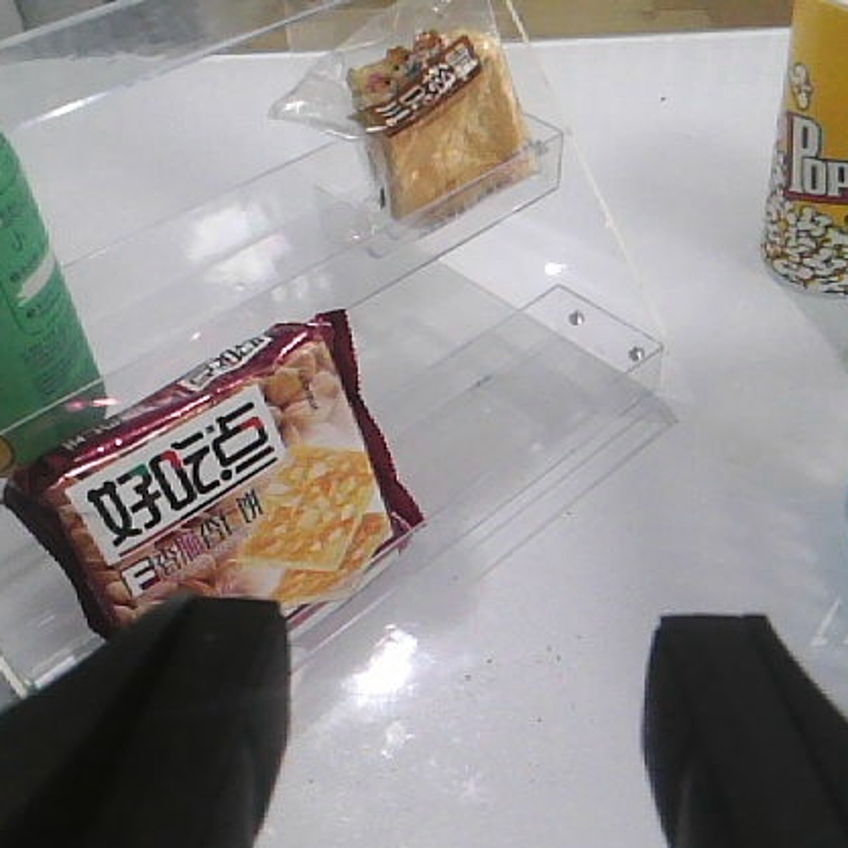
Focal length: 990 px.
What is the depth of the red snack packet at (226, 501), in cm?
39.9
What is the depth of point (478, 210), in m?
0.49
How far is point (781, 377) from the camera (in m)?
0.56
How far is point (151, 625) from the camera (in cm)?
10.5
